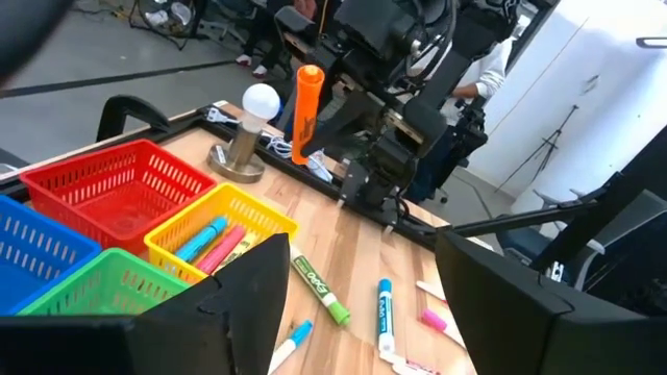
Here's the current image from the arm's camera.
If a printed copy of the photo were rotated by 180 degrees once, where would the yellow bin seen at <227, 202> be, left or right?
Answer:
Right.
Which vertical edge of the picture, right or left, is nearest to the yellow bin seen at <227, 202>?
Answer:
Left.
